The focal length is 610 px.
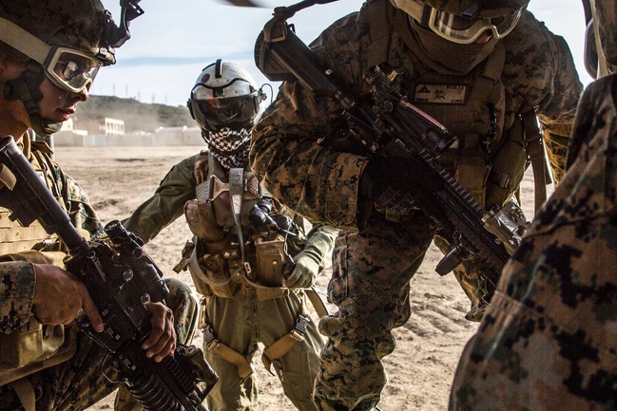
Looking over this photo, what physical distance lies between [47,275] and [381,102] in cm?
131

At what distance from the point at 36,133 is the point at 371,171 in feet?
3.98

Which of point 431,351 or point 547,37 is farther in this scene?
point 431,351

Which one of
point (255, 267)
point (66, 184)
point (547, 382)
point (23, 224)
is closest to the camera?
point (547, 382)

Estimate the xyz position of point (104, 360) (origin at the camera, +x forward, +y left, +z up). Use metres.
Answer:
(2.08, 0.69, -0.53)

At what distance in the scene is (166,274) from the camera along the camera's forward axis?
26.7ft

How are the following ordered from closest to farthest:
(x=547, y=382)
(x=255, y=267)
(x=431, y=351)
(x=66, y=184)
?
(x=547, y=382) < (x=66, y=184) < (x=255, y=267) < (x=431, y=351)

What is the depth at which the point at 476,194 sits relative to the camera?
2514 millimetres

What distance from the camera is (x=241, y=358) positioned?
3.59 meters

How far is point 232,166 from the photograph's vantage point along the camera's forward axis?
12.0 ft

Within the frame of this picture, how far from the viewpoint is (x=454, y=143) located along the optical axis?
8.00ft

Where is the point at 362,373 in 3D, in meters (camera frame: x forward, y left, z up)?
(2.46, -0.22, -0.69)

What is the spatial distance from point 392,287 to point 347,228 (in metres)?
0.31

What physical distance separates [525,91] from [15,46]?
194cm

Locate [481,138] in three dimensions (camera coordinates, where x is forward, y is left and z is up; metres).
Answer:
(2.52, -0.72, 0.28)

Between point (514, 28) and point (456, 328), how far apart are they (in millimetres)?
4267

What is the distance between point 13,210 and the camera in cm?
187

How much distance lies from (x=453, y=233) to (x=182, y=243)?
27.3ft

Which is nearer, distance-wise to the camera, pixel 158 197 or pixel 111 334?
pixel 111 334

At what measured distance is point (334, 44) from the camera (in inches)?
100

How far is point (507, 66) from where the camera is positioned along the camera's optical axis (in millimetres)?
2556

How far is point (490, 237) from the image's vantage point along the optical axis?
7.09 ft

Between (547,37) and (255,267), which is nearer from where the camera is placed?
(547,37)
